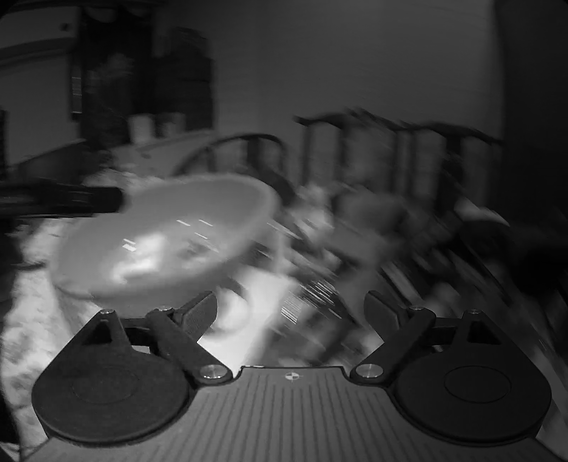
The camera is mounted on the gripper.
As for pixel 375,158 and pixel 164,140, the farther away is pixel 164,140.
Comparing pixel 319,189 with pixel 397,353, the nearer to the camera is pixel 397,353.
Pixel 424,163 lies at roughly 122.8cm from the camera.
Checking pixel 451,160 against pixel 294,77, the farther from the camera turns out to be pixel 294,77.
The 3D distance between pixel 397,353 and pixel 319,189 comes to 48.2cm.
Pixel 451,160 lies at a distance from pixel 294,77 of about 121.5cm.
